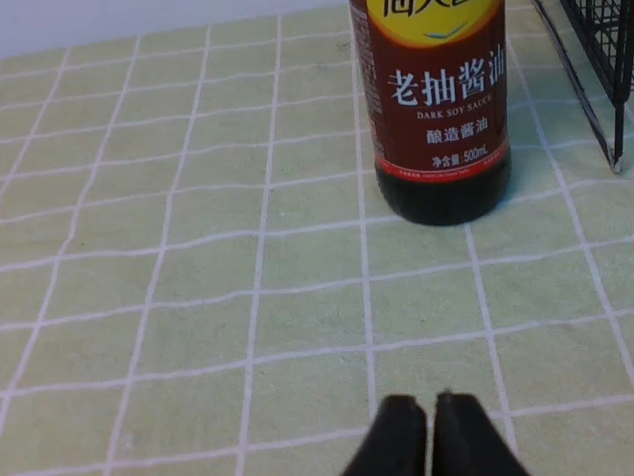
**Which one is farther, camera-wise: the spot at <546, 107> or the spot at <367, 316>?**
spot at <546, 107>

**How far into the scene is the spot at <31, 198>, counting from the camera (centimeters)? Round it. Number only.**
43

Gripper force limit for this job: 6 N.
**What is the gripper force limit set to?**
The gripper force limit is 6 N.

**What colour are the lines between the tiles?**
White or pale lilac.

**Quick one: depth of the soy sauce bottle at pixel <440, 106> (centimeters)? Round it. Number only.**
31

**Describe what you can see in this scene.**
A bottle with a printed label stands on a tiled surface, with its top cut off by the edge of the photo. Part of a dark wire rack is at the upper right, and the dark tips of a gripper show at the bottom. Most of the tiled surface is empty.

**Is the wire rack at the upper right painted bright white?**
No, it's black.

